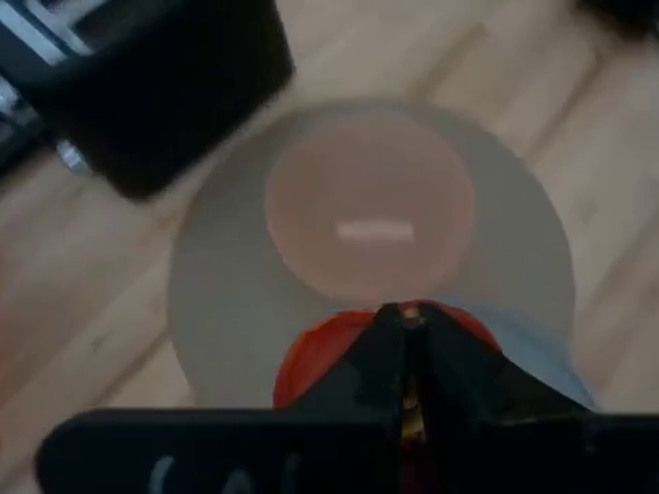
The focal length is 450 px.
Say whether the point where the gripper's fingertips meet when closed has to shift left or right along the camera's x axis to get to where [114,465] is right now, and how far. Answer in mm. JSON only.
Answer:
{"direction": "left", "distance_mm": 38}

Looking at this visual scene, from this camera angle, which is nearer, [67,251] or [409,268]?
[409,268]

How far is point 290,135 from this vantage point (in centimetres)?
47.5

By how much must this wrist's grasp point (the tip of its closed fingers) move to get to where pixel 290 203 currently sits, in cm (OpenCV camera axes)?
(-5.4, -5.8, 28.6)

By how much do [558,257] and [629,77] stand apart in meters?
0.244

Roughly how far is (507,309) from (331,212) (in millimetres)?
189

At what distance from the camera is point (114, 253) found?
1.468 ft

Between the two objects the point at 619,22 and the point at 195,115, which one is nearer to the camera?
the point at 195,115

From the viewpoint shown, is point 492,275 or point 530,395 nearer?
point 530,395

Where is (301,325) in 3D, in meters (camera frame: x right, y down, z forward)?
(-0.024, 0.072, 0.409)

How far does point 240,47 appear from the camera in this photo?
411 millimetres

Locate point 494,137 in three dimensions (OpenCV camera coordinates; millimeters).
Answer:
(175, -116, 456)

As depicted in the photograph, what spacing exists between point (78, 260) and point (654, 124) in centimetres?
60.8

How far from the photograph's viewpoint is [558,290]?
1.303 ft

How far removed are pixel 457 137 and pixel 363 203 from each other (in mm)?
127

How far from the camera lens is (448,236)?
0.387m

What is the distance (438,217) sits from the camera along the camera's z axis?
1.348ft

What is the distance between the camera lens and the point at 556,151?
1.465 feet

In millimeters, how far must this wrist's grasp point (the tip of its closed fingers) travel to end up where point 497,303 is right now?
322

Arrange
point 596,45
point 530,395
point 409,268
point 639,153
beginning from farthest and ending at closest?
1. point 596,45
2. point 639,153
3. point 409,268
4. point 530,395

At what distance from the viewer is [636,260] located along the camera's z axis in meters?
0.401

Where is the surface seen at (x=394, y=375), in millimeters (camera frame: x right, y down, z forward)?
(10, 20, 69)

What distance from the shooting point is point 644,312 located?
0.385 meters

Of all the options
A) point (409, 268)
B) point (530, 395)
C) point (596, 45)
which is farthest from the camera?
point (596, 45)

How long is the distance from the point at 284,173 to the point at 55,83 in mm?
169

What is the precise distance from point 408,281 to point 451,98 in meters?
0.235

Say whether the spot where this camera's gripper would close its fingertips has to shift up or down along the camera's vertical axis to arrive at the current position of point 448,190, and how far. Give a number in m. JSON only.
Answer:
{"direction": "up", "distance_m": 0.072}
